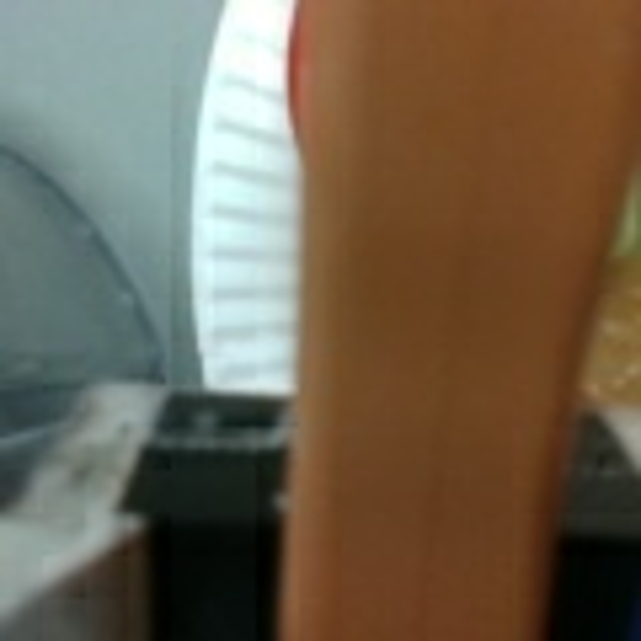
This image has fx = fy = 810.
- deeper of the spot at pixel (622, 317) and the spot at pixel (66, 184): the spot at pixel (66, 184)
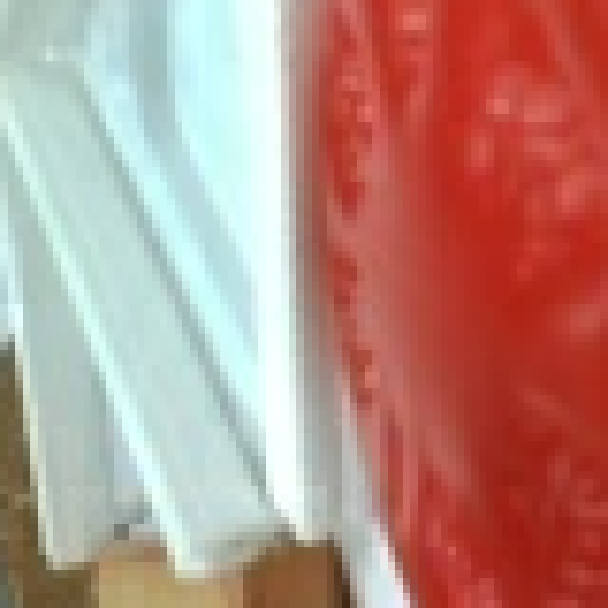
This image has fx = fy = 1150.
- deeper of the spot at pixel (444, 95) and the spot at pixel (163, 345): the spot at pixel (163, 345)
